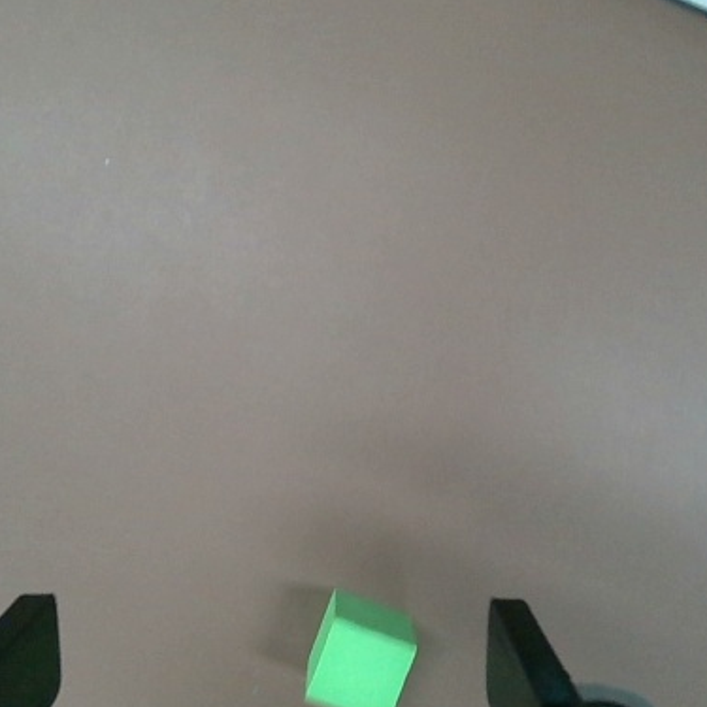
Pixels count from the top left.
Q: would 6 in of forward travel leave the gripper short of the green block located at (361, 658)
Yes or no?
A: Yes.
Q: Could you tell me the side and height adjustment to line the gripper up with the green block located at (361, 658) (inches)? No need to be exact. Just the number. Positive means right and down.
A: (2, 7)
